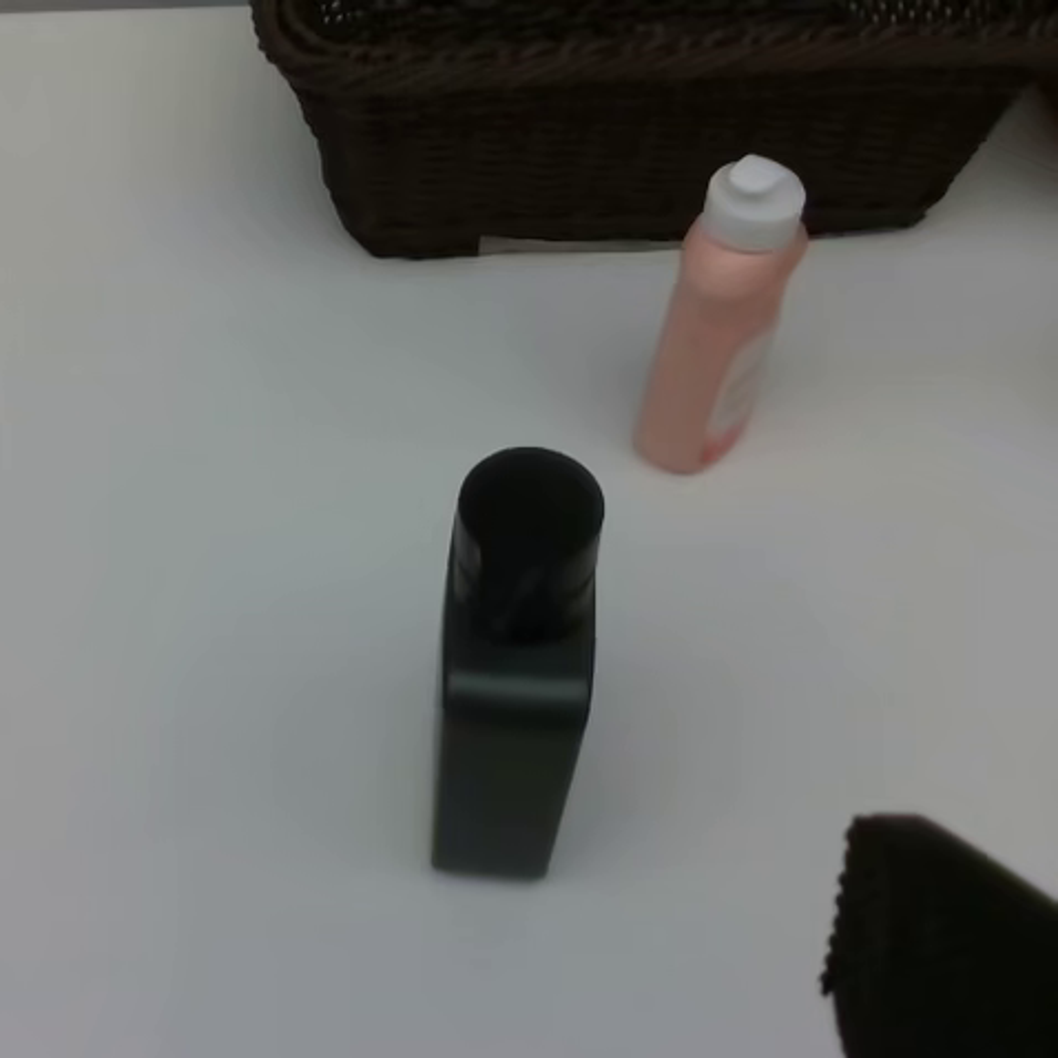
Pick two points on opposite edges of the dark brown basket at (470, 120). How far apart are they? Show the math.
True span ≈ 24.3 cm
Edges: (313, 128), (990, 128)
Span in pixels = 990 - 313 = 677 px
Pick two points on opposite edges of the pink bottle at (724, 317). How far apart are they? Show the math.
True span ≈ 3.3 cm
Edges: (670, 299), (773, 333)
Span in pixels = sqrt((773 - 670)^2 + (333 - 299)^2) = 108 px
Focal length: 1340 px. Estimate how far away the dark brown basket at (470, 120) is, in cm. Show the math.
Depth = focal length * true span / span in pixels = 1340 * 24.3 / 677 = 48.1 cm
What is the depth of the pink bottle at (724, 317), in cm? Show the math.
Depth = focal length * true span / span in pixels = 1340 * 3.3 / 108 = 40.9 cm
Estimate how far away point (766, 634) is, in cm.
43.0
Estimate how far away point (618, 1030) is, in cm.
35.3
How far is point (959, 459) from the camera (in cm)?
47.4
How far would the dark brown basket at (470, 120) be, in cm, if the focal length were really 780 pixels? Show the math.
Depth = focal length * true span / span in pixels = 780 * 24.3 / 677 = 28.0 cm
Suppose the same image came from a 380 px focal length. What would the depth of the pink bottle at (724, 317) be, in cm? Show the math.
Depth = focal length * true span / span in pixels = 380 * 3.3 / 108 = 11.6 cm
